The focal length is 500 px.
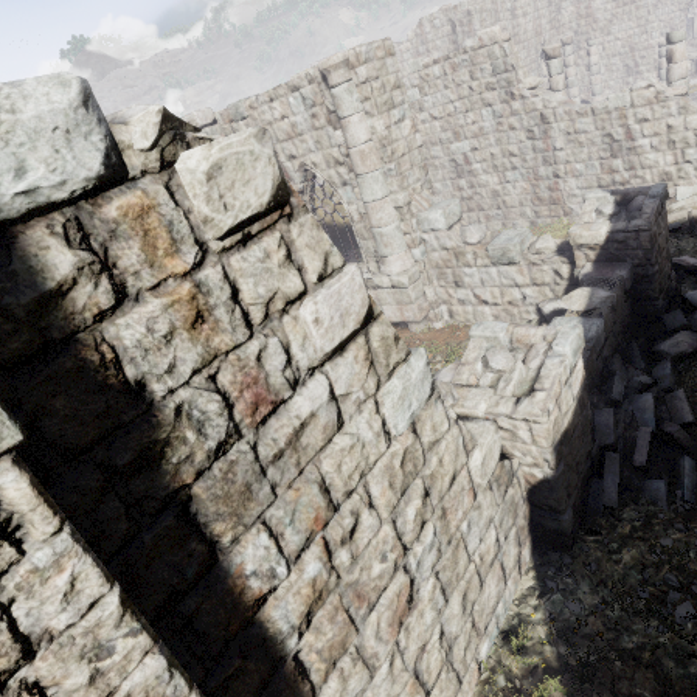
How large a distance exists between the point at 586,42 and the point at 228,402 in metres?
35.5

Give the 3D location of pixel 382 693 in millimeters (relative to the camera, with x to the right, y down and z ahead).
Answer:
(266, 2620, 4007)

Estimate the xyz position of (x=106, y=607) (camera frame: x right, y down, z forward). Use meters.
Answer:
(-0.88, 0.94, 1.90)

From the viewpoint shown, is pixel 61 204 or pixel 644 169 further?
pixel 644 169

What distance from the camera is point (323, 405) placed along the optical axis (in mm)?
3247

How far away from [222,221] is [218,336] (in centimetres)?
59

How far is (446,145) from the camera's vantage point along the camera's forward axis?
658 inches

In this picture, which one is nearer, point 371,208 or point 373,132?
point 373,132

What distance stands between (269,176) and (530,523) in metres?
5.24

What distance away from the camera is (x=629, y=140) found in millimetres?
13192

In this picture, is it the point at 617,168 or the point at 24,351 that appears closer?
the point at 24,351

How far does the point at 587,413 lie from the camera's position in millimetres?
6219

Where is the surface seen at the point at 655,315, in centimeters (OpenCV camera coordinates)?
(552, -61, 881)

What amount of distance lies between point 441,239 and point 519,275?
6.20 feet

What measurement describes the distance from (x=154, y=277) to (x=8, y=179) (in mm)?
675

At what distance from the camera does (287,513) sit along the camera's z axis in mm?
3092

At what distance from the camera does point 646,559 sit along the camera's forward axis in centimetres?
567

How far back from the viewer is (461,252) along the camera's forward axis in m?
10.9

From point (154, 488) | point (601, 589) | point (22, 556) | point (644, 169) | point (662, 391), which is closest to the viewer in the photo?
point (22, 556)

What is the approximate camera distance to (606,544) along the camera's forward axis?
235 inches

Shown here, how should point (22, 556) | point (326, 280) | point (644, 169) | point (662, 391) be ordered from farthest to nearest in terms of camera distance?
point (644, 169), point (662, 391), point (326, 280), point (22, 556)

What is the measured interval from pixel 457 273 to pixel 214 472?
31.3 feet

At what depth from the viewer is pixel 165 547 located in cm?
250
